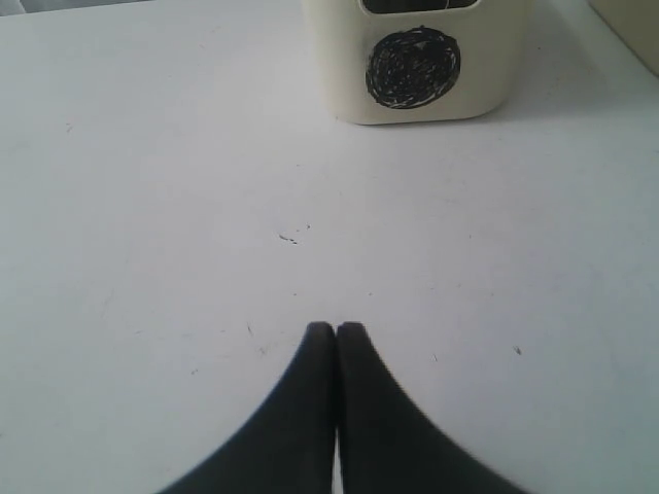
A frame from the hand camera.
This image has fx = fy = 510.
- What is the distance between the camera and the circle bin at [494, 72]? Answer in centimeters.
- 33.9 cm
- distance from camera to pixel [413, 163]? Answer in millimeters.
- 342 mm
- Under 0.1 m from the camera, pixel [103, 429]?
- nope
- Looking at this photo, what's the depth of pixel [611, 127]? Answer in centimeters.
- 35.8 cm
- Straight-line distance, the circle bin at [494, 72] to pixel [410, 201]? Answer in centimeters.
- 10.7 cm
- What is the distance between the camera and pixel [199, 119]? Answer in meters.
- 0.394 m
